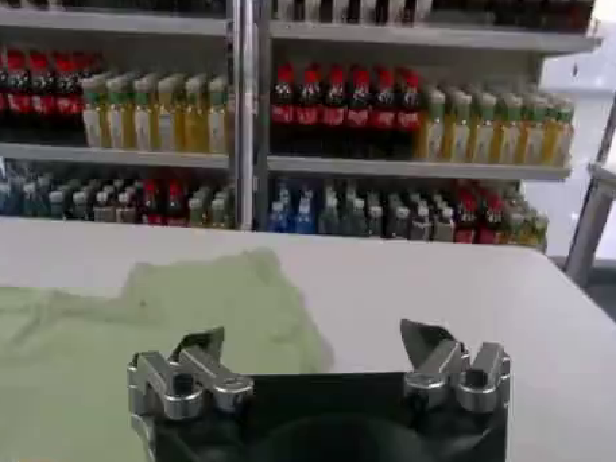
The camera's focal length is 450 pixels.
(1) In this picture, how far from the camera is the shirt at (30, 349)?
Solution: Estimated at 37.7 cm.
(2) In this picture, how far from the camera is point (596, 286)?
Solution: Estimated at 220.8 cm.
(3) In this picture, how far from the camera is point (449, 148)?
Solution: Estimated at 130.8 cm.
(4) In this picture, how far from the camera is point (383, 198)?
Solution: Estimated at 152.7 cm.
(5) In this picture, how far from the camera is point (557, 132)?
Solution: Estimated at 129.5 cm.
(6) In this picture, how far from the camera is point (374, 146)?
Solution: Estimated at 133.1 cm.
